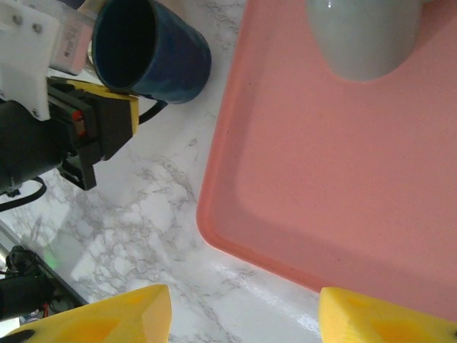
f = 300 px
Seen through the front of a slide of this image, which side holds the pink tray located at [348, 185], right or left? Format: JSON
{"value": "right"}
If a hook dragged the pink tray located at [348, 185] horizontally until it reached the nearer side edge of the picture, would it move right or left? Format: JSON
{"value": "right"}
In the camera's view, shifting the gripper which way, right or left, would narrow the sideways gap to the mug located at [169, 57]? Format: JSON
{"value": "left"}
